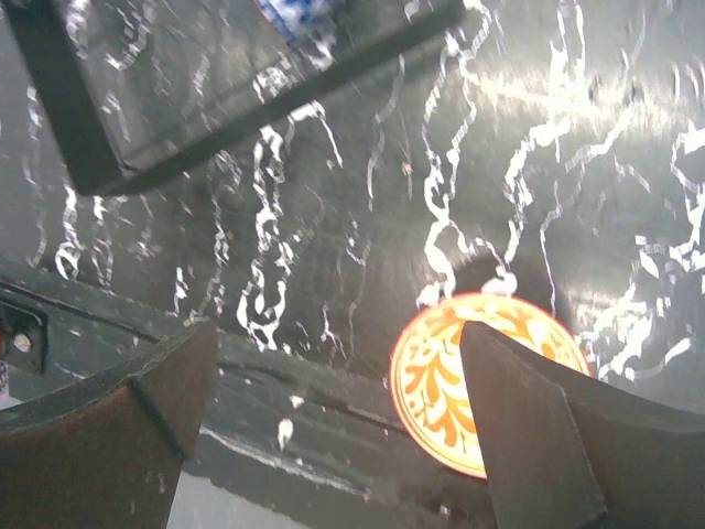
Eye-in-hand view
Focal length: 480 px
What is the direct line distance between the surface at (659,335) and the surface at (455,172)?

16.3 centimetres

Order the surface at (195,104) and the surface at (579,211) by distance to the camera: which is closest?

The surface at (579,211)

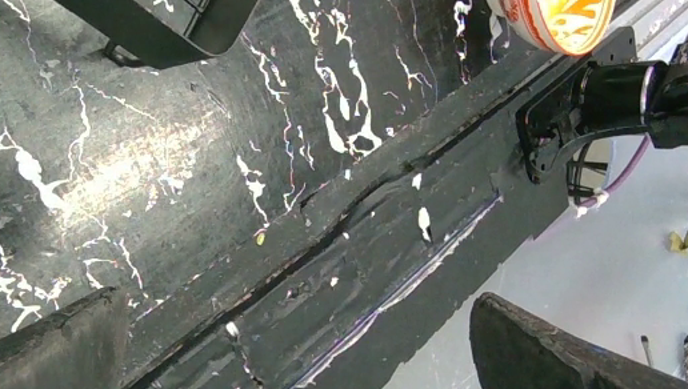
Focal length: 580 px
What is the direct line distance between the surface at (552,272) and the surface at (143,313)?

40.4 centimetres

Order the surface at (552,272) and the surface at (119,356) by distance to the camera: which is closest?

The surface at (119,356)

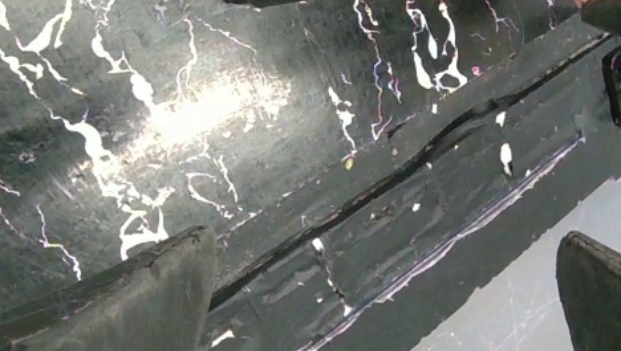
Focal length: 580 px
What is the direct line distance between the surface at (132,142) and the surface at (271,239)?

9.8 centimetres

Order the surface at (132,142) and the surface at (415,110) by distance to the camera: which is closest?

The surface at (132,142)

